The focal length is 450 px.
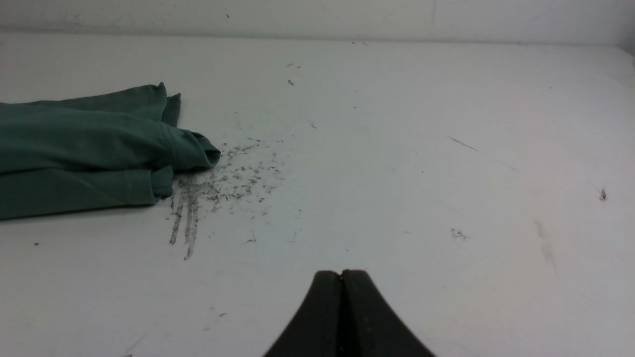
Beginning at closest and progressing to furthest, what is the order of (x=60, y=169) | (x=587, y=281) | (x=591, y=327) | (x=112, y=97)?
(x=591, y=327) → (x=587, y=281) → (x=60, y=169) → (x=112, y=97)

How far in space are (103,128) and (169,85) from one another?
0.244 metres

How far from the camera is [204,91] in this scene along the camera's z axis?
58.6cm

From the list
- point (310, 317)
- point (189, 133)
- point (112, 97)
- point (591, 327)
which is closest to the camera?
point (310, 317)

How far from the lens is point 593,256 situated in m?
0.342

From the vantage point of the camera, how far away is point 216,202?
1.281 ft

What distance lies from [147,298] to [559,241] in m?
0.309

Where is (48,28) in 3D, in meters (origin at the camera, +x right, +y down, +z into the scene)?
(-0.490, -0.279, 0.794)

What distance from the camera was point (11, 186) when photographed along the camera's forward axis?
34.8 centimetres

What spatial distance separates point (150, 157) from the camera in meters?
0.384

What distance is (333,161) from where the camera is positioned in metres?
0.448

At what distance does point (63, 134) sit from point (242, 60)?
14.40 inches

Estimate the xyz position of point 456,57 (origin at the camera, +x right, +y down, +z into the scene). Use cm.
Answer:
(20.3, -20.3, 71.1)

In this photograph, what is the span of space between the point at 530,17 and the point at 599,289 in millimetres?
590

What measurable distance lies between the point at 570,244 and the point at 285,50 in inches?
20.87

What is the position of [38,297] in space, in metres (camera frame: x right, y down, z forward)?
(-0.192, 0.074, 0.301)

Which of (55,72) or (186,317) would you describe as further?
(55,72)

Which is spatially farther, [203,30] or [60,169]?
[203,30]

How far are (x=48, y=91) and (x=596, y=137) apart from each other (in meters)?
0.662

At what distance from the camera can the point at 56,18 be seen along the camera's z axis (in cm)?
78.6

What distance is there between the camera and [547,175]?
0.433 metres

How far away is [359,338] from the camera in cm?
8.3

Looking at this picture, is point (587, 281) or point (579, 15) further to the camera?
point (579, 15)
